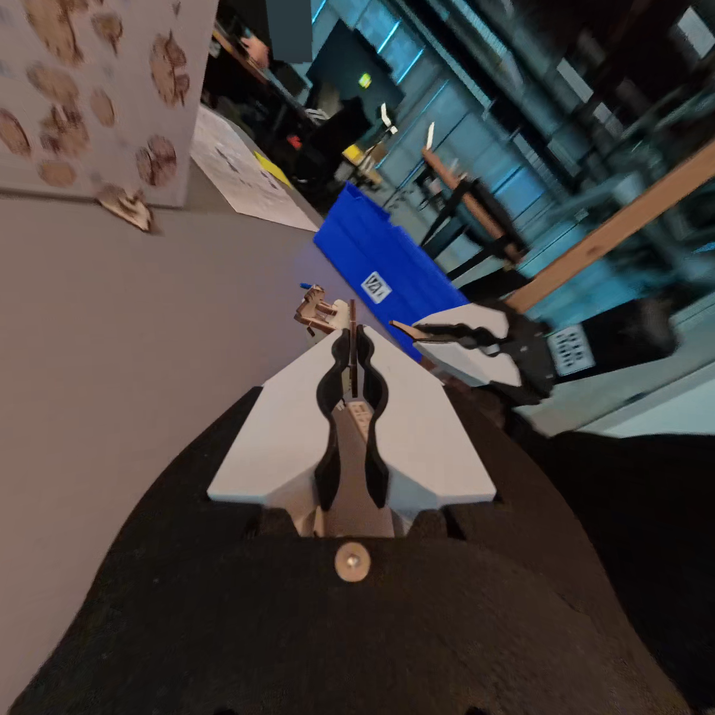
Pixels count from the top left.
Prompt: For this image, is point <280, 506> less than 10 centimeters away from the camera?
a: Yes b: No
Response: a

Prompt: Point <540, 356> vs point <25, 207>: how much deeper into the scene is the first?
a: 5 centimeters b: 10 centimeters
Response: b

Prompt: Tell me if point <326, 321> is nearer to the camera than 20 centimeters.
a: Yes b: No
Response: a

Prompt: Camera-to-point <13, 613> range?
a: 9 centimeters b: 1 centimeter c: 2 centimeters d: 4 centimeters
Response: a

Prompt: In this image, which is closer: point <664, 410> or point <319, 253>?
a: point <664, 410> b: point <319, 253>
Response: b

Prompt: Not the pixel distance, the real one: how far is point <280, 506> from point <540, 356>?
a: 64 centimeters b: 27 centimeters c: 41 centimeters
Response: b

